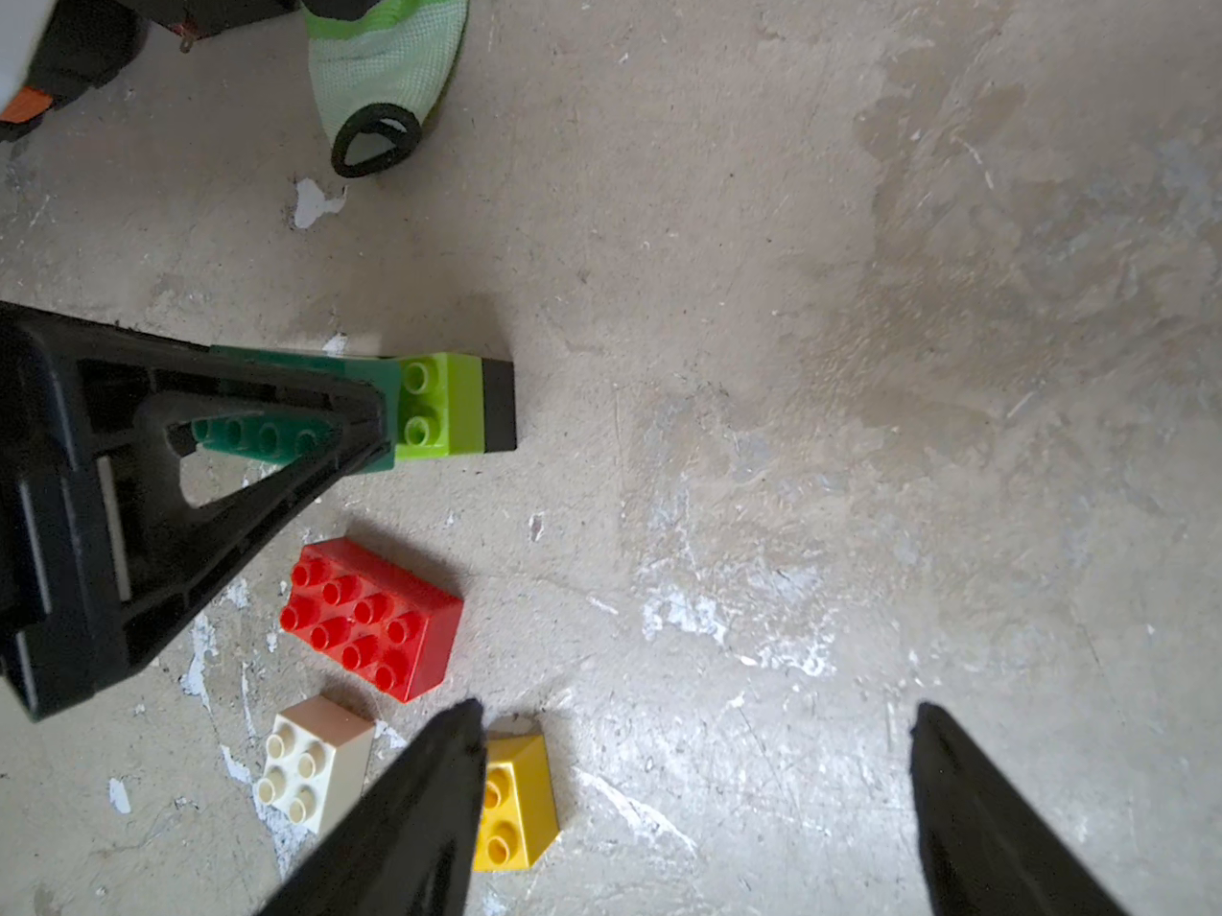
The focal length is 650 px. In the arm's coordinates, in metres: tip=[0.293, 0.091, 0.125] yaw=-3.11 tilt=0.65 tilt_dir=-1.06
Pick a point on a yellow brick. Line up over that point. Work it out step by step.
Yellow brick: at (519, 798)
Going straight down, the gripper lands at: (810, 586)
Gap right in the image ≈ -0.093 m
Gap up in the image ≈ -0.067 m
Image right, in the arm's axes = (cos(yaw), sin(yaw)) = (cos(-3.11), sin(-3.11)) = (-1.000, -0.032)
Image up, in the arm's axes = (-sin(yaw), cos(yaw)) = (0.032, -1.000)
Move = gap right × image right + gap up × image up = -0.093 × (-1.000, -0.032) + (-0.067) × (0.032, -1.000) = (0.091, 0.070) m
New position = tip + move = (0.293, 0.091) + (0.091, 0.070) = (0.384, 0.161) m
Length of the move = √(0.091² + 0.070²) = 0.115 m
Lined up before the move (within 0.02 m)? 0.115 ≥ 0.02, so no
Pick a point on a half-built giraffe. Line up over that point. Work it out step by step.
Half-built giraffe: at (445, 410)
Going straight down, the gripper lands at: (810, 586)
Gap right in the image ≈ -0.109 m
Gap up in the image ≈ 0.050 m
Image right, in the arm's axes = (cos(yaw), sin(yaw)) = (cos(-3.11), sin(-3.11)) = (-1.000, -0.032)
Image up, in the arm's axes = (-sin(yaw), cos(yaw)) = (0.032, -1.000)
Move = gap right × image right + gap up × image up = -0.109 × (-1.000, -0.032) + 0.050 × (0.032, -1.000) = (0.111, -0.047) m
New position = tip + move = (0.293, 0.091) + (0.111, -0.047) = (0.404, 0.044) m
Length of the move = √(0.111² + (-0.047)²) = 0.121 m
Lined up before the move (within 0.02 m)? 0.121 ≥ 0.02, so no
